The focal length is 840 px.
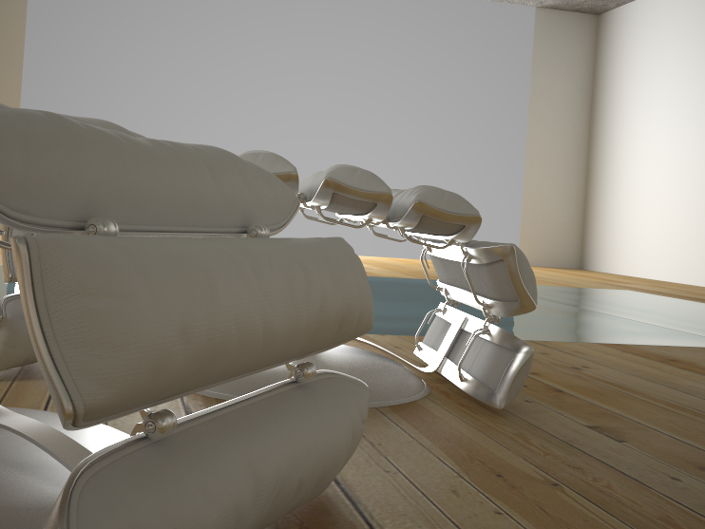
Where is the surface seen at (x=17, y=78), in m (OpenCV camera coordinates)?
(-2.77, -1.54, 6.77)

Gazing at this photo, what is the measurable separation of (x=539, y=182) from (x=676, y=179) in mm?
1447

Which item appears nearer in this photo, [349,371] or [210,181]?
[210,181]

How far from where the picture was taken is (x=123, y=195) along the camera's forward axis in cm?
71

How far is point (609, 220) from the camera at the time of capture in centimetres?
779

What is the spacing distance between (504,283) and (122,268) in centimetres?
104

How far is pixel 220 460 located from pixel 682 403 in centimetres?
132

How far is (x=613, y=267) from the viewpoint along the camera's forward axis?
7700mm

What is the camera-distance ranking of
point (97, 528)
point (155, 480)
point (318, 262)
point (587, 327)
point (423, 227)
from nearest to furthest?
point (97, 528), point (155, 480), point (318, 262), point (423, 227), point (587, 327)

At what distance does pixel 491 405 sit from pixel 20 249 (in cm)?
110

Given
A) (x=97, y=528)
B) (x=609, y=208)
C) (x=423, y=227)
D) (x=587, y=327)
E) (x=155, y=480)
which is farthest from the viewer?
(x=609, y=208)

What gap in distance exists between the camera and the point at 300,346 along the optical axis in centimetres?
82

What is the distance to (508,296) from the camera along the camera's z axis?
151 cm

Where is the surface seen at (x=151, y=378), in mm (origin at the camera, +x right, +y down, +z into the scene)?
(-135, 77, 566)

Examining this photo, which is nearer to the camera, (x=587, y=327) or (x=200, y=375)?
(x=200, y=375)

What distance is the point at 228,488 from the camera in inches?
26.8

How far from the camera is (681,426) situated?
1529 millimetres

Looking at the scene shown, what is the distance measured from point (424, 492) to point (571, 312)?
2642 mm

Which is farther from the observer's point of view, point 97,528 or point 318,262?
point 318,262

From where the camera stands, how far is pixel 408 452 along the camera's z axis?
3.99 feet

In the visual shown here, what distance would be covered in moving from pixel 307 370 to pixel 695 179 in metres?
6.41

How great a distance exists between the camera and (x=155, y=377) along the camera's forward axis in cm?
57

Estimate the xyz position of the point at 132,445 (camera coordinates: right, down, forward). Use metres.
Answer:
(-0.16, 0.13, 0.63)
